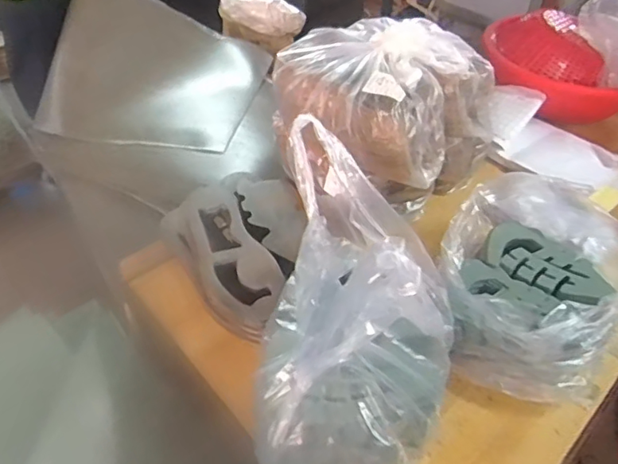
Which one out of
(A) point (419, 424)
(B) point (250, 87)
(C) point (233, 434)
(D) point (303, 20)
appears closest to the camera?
(A) point (419, 424)

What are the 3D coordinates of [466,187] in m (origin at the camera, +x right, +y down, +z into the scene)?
(0.322, -0.095, 1.085)

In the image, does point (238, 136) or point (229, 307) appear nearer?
point (229, 307)

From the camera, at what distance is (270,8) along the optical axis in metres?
2.391

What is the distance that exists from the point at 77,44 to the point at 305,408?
1643 millimetres

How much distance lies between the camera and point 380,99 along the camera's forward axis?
860 mm

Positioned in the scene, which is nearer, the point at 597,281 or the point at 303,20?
the point at 597,281

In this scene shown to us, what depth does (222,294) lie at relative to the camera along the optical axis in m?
0.806

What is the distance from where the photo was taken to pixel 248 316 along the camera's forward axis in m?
0.769

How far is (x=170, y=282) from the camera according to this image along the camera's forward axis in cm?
84.4

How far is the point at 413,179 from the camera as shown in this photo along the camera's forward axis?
36.12 inches

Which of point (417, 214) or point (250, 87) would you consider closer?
point (417, 214)

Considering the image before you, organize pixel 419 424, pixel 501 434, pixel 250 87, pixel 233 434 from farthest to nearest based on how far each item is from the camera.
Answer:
pixel 250 87 > pixel 233 434 > pixel 501 434 > pixel 419 424

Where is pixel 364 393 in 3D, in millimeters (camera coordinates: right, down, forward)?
(59, 162, 588)

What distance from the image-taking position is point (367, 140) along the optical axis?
87.3cm

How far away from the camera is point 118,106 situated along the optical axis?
6.075 feet

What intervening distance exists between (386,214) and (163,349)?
402 millimetres

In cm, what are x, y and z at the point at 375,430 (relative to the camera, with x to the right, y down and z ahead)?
(6.9, 19.6, 58.1)

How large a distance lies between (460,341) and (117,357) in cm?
48.4

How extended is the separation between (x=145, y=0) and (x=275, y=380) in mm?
1658

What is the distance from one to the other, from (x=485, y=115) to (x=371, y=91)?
30.9cm

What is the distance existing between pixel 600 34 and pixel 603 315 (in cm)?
83.6

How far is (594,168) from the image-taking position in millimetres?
1175
